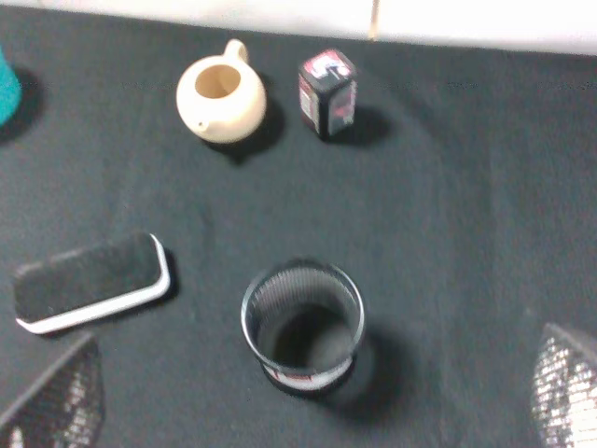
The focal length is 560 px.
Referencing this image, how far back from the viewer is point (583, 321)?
1.595ft

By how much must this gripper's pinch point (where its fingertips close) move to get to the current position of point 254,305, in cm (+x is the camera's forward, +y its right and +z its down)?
(30.2, -3.6, 2.8)

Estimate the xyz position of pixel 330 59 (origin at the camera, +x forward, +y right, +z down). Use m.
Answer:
(0.532, 0.033, -0.159)

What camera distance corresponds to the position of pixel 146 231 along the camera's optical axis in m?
0.543

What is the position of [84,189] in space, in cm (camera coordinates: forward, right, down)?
(56.9, -21.3, -3.9)

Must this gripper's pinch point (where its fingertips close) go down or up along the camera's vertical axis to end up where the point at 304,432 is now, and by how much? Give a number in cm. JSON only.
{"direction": "down", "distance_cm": 13.4}

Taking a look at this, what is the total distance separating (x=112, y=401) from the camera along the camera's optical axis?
18.51 inches

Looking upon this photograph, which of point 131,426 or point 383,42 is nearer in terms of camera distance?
point 131,426

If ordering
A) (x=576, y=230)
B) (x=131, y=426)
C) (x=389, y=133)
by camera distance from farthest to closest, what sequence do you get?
(x=389, y=133)
(x=576, y=230)
(x=131, y=426)

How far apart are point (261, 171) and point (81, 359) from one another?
0.472 metres

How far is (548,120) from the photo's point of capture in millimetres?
585

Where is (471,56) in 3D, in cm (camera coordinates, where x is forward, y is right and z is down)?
(62.9, 19.5, -19.0)

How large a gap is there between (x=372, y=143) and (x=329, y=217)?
98 millimetres

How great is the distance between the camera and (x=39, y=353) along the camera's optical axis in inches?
19.38

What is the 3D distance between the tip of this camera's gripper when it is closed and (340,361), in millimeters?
276

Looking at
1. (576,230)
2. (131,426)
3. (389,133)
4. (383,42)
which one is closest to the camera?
(131,426)

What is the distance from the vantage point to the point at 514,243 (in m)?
0.523

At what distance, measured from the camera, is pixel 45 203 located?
0.562 metres

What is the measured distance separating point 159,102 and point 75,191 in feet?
0.439

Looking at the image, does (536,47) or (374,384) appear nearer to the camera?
(374,384)

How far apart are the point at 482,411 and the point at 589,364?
0.383 metres

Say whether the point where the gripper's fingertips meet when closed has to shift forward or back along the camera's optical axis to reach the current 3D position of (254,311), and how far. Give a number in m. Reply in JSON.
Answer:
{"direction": "forward", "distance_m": 0.306}

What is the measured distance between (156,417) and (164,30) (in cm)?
43.8

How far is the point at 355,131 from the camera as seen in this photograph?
1.932ft

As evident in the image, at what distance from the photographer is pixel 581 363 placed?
106mm

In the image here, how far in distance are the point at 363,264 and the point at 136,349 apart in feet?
0.704

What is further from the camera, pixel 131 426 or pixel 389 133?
pixel 389 133
